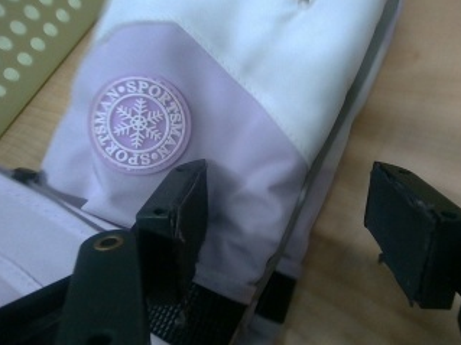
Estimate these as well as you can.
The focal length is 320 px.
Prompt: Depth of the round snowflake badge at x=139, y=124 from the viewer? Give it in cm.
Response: 9.5

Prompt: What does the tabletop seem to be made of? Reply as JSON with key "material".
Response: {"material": "wood or wood-look laminate"}

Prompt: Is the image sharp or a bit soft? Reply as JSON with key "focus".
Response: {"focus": "a bit soft"}

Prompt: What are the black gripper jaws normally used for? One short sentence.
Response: They are used for grasping and holding objects.

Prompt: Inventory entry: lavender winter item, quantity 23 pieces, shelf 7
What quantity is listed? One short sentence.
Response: The listed quantity is 23 pieces.

